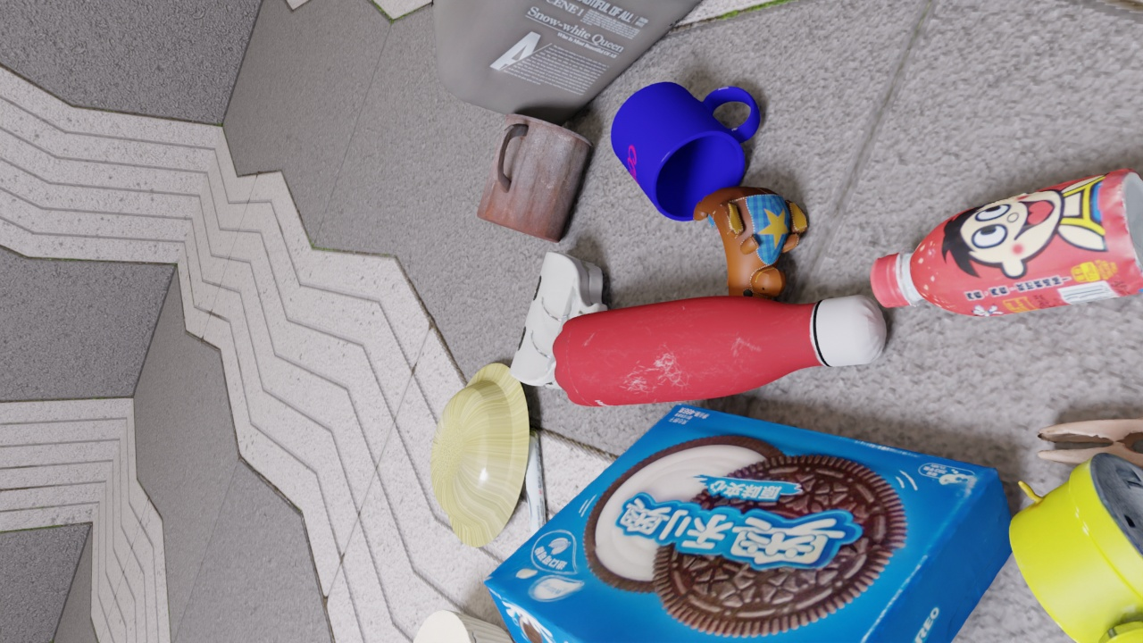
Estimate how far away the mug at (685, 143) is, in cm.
65.4
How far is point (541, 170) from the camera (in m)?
0.744
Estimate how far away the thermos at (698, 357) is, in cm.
57.5
